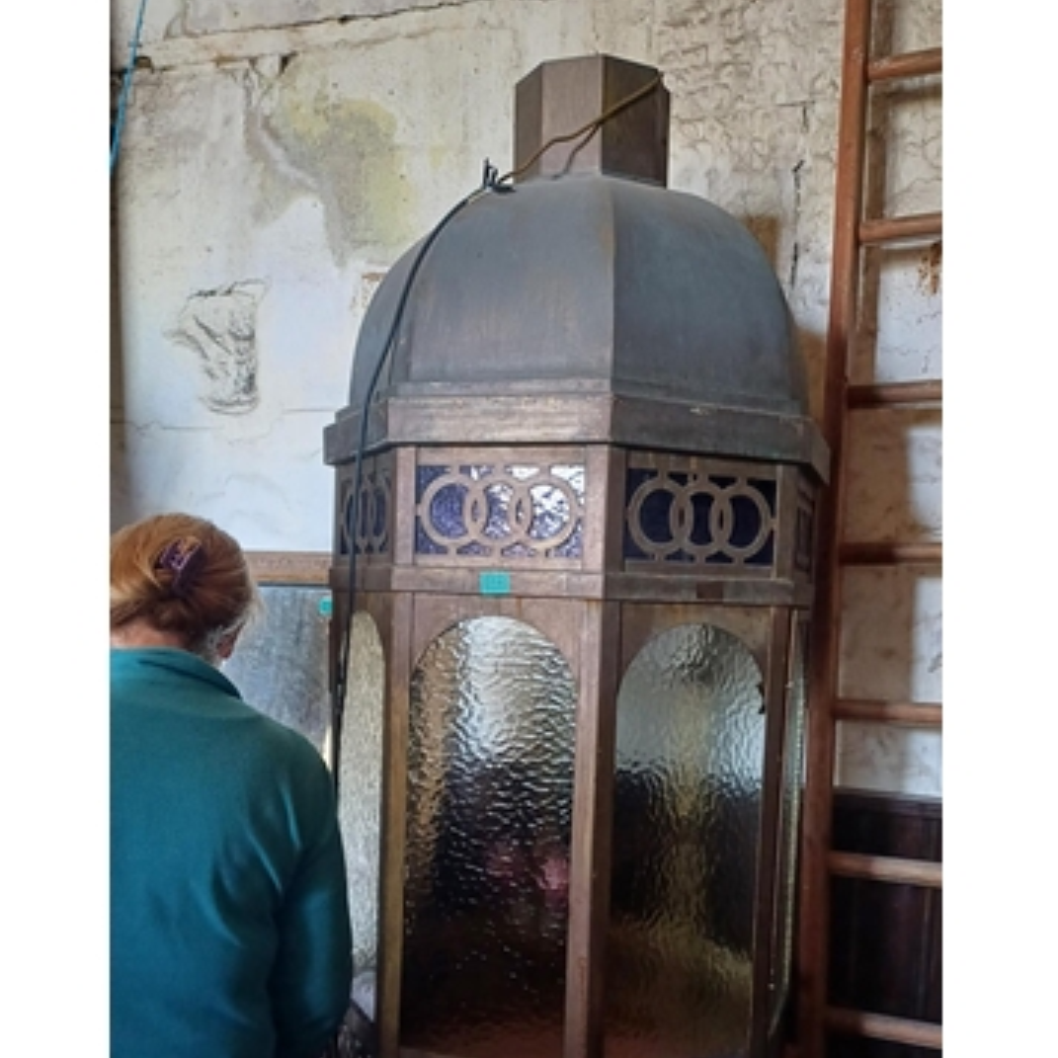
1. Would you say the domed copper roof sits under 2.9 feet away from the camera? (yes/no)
No.
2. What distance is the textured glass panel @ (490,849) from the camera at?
7 feet.
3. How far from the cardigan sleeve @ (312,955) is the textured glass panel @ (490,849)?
1 foot.
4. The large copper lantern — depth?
7 feet.
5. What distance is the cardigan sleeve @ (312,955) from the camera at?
7 feet.
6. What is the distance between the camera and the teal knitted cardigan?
6 feet.
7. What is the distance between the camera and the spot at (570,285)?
6 feet.
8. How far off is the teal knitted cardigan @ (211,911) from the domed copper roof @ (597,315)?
3 feet.
